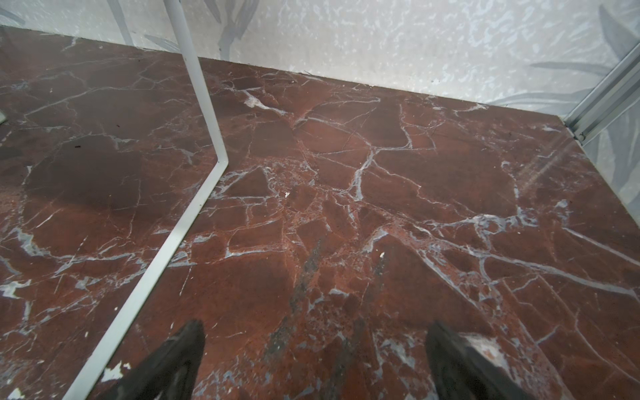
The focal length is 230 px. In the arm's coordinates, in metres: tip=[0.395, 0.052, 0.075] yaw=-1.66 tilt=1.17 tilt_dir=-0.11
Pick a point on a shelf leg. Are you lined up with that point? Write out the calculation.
Shelf leg: pixel (204, 103)
Where the gripper would land if it went straight down: (305, 356)
Error right in the picture ≈ -0.088 m
Error up in the picture ≈ 0.160 m
Picture right, in the arm's axes = (cos(yaw), sin(yaw)) = (cos(-1.66), sin(-1.66)) = (-0.089, -0.996)
Picture up, in the arm's axes = (-sin(yaw), cos(yaw)) = (0.996, -0.089)
Move = error right · picture right + error up · picture up = -0.088 · (-0.089, -0.996) + 0.160 · (0.996, -0.089) = (0.167, 0.073) m
Goal = tip + move = (0.395, 0.052) + (0.167, 0.073) = (0.562, 0.125) m
Distance to move = √(0.167² + 0.073²) = 0.182 m
Lined up (within 0.02 m)? 0.182 ≥ 0.02, so no
